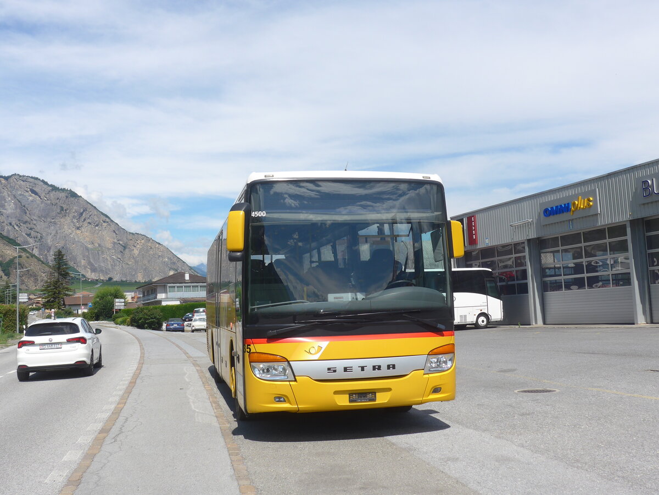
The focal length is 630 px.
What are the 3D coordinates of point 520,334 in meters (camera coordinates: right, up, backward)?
(7.56, -3.44, -25.02)

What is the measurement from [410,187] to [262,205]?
1.82 metres

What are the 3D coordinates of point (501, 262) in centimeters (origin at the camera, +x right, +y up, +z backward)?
(948, -80, -3488)

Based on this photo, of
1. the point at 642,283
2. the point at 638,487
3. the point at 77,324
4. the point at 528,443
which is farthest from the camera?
the point at 642,283

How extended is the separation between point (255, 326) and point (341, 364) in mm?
1023

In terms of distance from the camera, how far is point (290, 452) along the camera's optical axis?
670 centimetres

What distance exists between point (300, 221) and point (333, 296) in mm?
962

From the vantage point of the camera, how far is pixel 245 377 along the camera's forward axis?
702 cm

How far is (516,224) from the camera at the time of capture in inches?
1291

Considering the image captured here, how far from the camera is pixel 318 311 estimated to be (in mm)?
6898

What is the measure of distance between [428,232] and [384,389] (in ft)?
6.32

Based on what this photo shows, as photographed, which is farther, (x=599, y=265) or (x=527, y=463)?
(x=599, y=265)

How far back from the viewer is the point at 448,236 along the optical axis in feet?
25.1

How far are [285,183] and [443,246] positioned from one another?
6.66 feet

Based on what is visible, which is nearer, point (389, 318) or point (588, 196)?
point (389, 318)

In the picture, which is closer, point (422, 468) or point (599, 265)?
point (422, 468)

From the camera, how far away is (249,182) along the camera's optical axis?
24.2 ft

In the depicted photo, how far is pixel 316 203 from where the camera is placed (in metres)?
7.41

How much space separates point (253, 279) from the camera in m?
7.05

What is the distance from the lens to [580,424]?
7.26m

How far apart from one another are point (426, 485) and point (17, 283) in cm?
5648

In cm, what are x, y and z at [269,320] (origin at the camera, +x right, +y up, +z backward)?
(-65, -80, -688)

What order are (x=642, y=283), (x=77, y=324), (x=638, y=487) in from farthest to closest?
(x=642, y=283), (x=77, y=324), (x=638, y=487)
